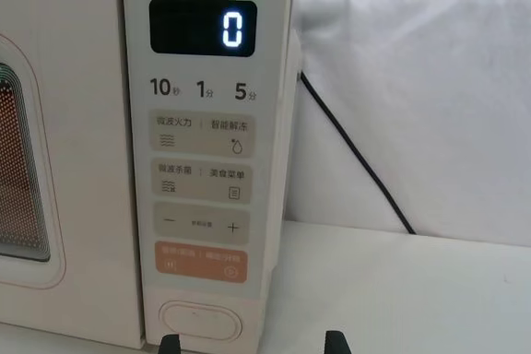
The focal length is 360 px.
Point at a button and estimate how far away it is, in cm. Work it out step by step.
Pixel: (185, 318)
Edges: (160, 315), (241, 326)
Apparent size = sqrt((241 - 160)^2 + (326 - 315)^2) = 82 px
True size: about 5.6 cm
Distance = focal length * true size / apparent size = 360 * 5.6 / 82 = 24.6 cm
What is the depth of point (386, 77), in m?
0.409
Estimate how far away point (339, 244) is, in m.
0.447
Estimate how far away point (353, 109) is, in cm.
43.3
